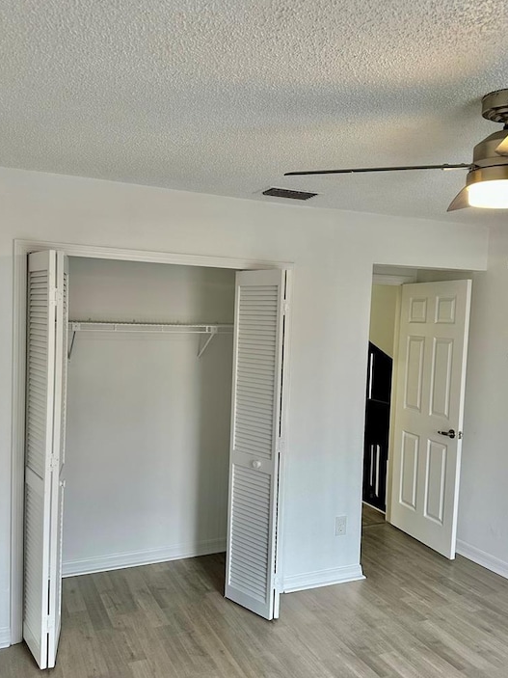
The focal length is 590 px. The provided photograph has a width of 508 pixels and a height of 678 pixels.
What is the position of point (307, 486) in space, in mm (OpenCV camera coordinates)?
(345, 961, 3814)

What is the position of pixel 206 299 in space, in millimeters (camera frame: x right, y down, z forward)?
(-334, -278, 4168)

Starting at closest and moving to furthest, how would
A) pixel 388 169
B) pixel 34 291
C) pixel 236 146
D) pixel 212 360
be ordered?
pixel 388 169 → pixel 236 146 → pixel 34 291 → pixel 212 360

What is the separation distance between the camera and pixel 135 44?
1.57 metres

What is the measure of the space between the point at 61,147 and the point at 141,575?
8.99 ft

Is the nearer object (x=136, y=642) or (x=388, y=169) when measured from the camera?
(x=388, y=169)

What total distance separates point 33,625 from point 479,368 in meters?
3.41

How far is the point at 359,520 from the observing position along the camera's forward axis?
4006mm

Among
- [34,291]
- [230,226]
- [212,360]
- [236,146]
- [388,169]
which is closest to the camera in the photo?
[388,169]

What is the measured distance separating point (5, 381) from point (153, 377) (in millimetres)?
1204

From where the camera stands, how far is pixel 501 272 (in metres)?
4.27

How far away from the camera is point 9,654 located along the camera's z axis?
293cm

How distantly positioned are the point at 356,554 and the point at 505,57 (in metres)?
3.28

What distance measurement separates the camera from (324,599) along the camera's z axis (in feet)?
12.0

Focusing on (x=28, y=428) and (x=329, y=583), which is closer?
(x=28, y=428)

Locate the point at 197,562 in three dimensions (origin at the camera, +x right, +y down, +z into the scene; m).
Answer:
(-0.40, 1.58, 4.10)

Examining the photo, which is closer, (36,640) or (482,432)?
(36,640)

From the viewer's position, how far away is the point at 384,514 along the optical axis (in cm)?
533

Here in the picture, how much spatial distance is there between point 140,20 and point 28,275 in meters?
1.85

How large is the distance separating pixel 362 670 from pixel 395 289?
10.9 feet

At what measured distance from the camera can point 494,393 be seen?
4294 mm

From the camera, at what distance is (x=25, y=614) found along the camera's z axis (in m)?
3.02

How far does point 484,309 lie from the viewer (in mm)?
4430
